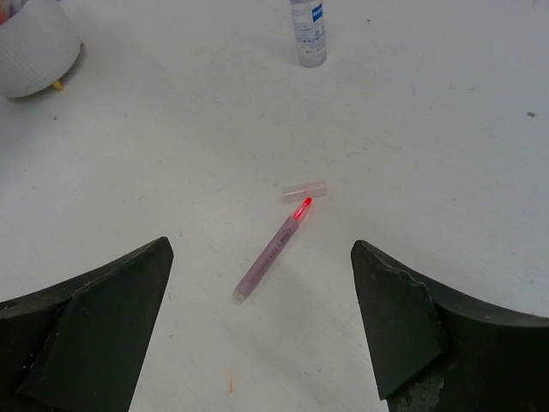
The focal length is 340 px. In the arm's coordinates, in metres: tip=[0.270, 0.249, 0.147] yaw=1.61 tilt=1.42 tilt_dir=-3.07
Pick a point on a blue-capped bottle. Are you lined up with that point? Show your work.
Blue-capped bottle: at (307, 36)
Going straight down, the gripper lands at: (299, 315)
Gap right in the image ~ 0.025 m
Gap up in the image ~ 0.271 m
Image right, in the arm's axes = (cos(yaw), sin(yaw)) = (cos(1.61), sin(1.61)) = (-0.039, 0.999)
Image up, in the arm's axes = (-sin(yaw), cos(yaw)) = (-0.999, -0.039)
Move = gap right * image right + gap up * image up = 0.025 * (-0.039, 0.999) + 0.271 * (-0.999, -0.039) = (-0.272, 0.014) m
Goal = tip + move = (0.270, 0.249) + (-0.272, 0.014) = (-0.002, 0.263) m
Distance to move = sqrt((-0.272)**2 + 0.014**2) = 0.272 m
Lined up (within 0.02 m)? 0.272 >= 0.02, so no
